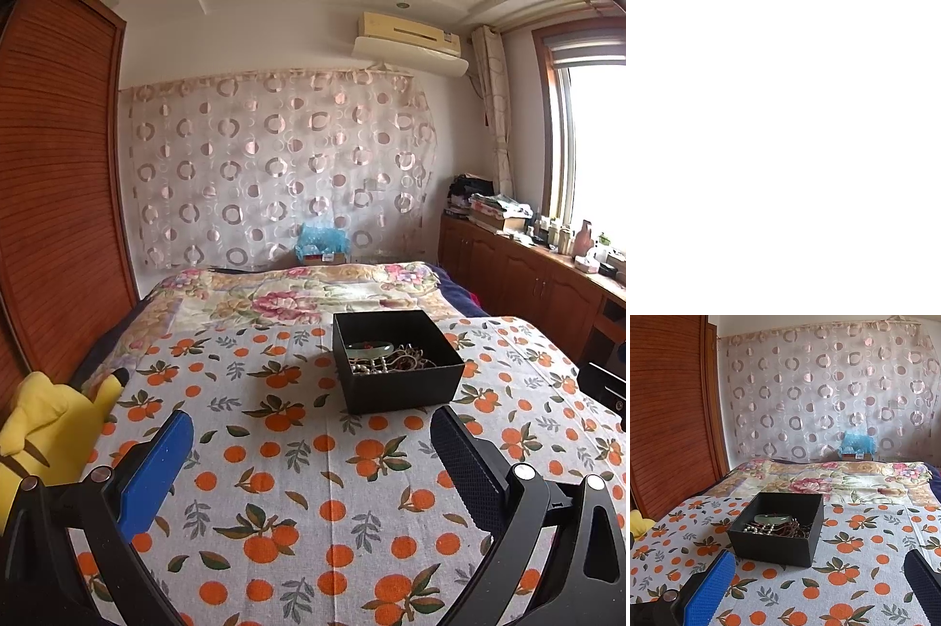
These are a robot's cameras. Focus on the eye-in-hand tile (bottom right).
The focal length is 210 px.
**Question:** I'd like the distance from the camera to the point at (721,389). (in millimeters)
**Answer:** I'd estimate 2263 mm.

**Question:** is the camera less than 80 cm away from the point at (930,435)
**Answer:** no

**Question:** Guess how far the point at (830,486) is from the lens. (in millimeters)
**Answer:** It's 1182 mm away.

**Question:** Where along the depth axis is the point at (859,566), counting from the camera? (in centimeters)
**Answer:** Depth: 26.2 cm.

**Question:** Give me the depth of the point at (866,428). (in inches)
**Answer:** That's 78.6 in.

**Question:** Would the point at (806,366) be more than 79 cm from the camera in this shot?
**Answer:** yes

